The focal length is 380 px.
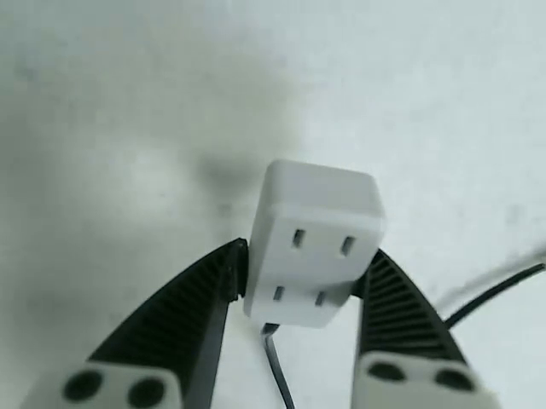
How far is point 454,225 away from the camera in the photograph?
0.17m

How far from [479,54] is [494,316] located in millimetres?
127

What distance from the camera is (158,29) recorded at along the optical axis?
0.13 meters

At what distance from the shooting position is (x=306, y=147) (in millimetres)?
150

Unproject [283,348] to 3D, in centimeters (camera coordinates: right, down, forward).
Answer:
(0.2, 7.6, 20.2)

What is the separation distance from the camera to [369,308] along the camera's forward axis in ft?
0.32

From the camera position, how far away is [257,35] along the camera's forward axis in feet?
0.43

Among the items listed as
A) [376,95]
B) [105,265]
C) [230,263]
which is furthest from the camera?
[105,265]

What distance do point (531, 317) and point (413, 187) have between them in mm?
99

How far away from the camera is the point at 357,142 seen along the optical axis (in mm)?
149

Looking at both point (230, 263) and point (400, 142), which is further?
point (400, 142)

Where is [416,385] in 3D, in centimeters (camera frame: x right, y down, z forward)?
(2.5, 3.4, 7.2)

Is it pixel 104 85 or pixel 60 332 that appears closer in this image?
pixel 104 85

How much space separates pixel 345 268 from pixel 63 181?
119 millimetres

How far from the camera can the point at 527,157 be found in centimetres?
15.1

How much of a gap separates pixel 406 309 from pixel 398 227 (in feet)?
0.24

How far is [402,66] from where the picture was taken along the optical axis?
5.34 inches
